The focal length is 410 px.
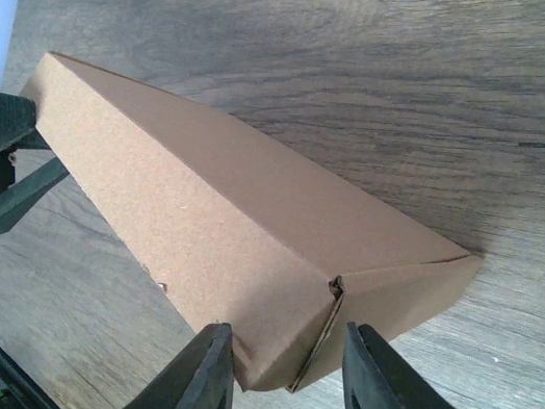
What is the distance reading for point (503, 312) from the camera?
18.5 centimetres

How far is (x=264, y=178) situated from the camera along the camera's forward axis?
0.15 meters

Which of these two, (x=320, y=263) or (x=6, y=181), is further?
(x=6, y=181)

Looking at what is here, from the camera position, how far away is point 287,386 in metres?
0.10

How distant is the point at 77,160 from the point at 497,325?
19.7 cm

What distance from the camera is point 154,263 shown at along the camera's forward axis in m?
0.12

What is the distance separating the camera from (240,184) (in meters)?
0.13

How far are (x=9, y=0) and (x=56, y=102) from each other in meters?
0.64

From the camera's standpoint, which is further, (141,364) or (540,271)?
(141,364)

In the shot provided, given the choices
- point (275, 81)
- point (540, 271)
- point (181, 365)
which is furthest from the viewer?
point (275, 81)

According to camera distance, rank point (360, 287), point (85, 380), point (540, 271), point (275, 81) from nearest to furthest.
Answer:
point (360, 287) < point (540, 271) < point (275, 81) < point (85, 380)

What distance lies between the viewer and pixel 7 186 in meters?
0.24

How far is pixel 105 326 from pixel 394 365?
0.36m

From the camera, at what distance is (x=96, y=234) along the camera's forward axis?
0.41 metres

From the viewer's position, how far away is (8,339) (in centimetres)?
50.0

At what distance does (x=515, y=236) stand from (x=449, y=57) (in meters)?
0.10

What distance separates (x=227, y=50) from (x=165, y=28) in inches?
3.58

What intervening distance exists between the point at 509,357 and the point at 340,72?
181 mm

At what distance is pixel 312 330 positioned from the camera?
89 millimetres

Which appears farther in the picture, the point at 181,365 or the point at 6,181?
the point at 6,181

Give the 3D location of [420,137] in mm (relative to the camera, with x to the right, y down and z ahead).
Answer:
(80, -36, 217)

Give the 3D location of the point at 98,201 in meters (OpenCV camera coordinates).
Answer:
(-0.060, -0.001, 0.142)

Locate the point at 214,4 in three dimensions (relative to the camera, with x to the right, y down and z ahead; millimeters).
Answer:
(-47, -165, 333)
